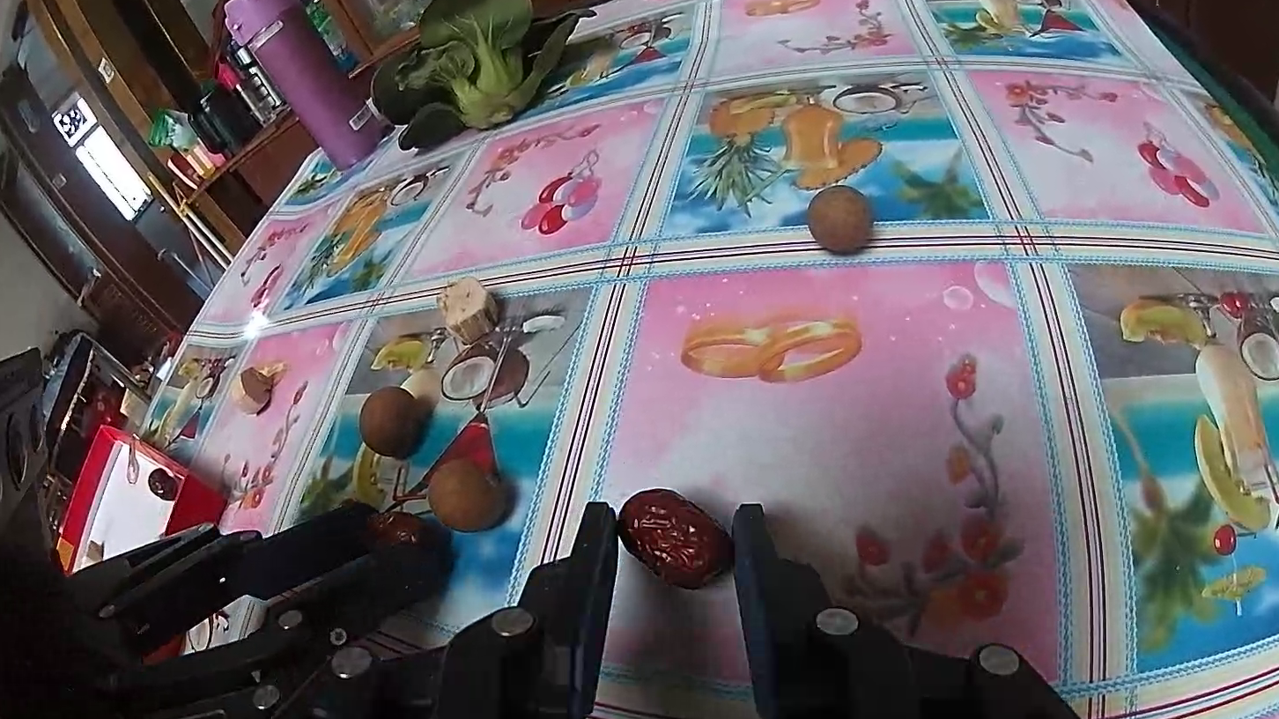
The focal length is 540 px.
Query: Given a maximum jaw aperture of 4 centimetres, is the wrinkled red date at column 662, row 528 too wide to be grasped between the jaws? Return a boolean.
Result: false
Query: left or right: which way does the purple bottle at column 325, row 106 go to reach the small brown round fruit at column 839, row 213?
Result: right
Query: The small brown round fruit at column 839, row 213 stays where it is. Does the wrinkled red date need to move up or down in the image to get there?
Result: up
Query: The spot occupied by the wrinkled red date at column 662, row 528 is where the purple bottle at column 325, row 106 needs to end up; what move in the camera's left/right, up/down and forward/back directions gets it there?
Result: right by 31.8 centimetres, down by 28.3 centimetres and back by 26.0 centimetres
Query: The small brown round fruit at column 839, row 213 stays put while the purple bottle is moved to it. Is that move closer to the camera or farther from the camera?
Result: closer
